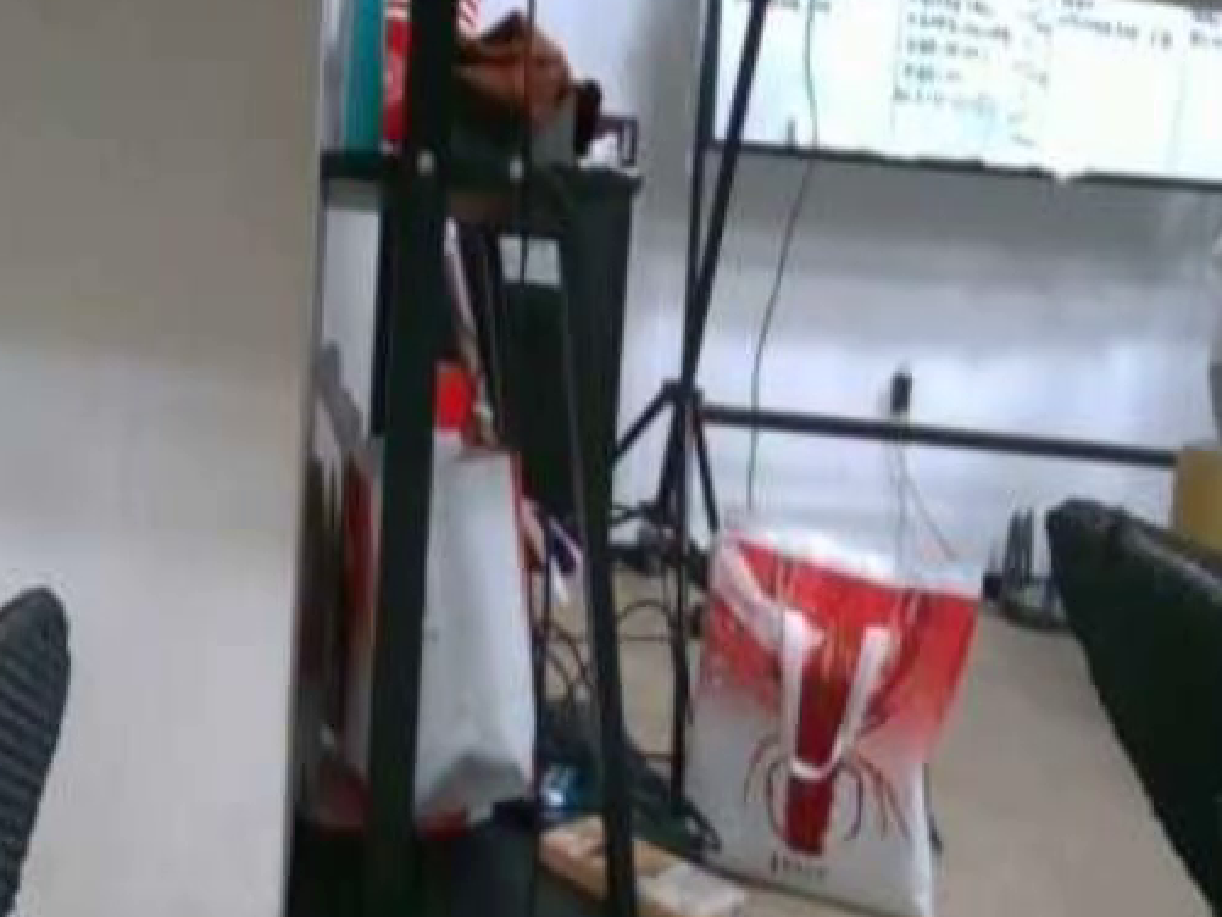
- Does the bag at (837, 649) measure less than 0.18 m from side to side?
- no
